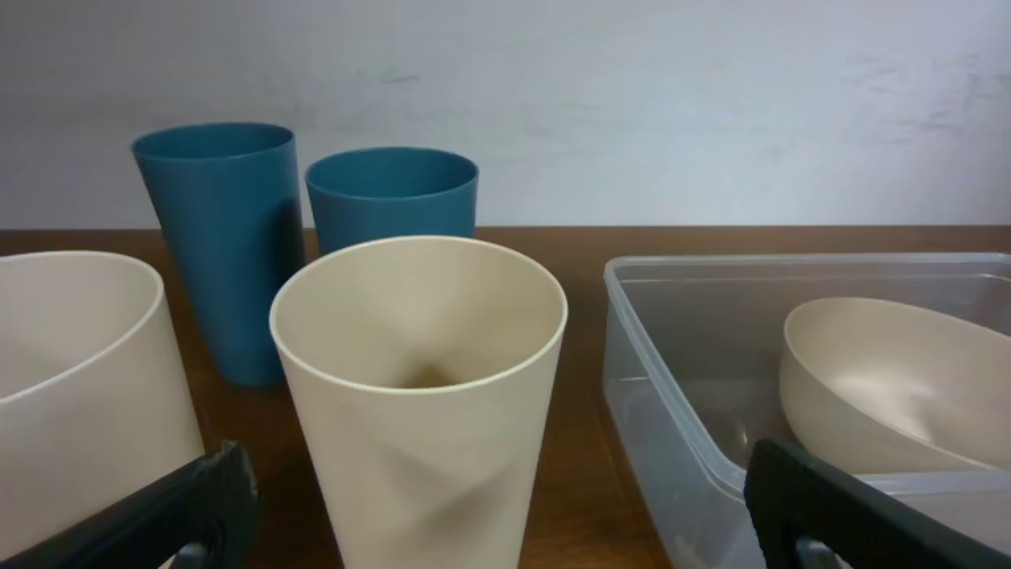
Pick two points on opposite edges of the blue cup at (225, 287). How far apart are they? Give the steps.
True span: about 18.1 cm
Opposite edges: (211, 123), (234, 383)
Span in pixels = sqrt((234 - 211)^2 + (383 - 123)^2) = 261 px
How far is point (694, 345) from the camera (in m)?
0.373
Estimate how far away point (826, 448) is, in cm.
28.7
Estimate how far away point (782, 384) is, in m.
0.326
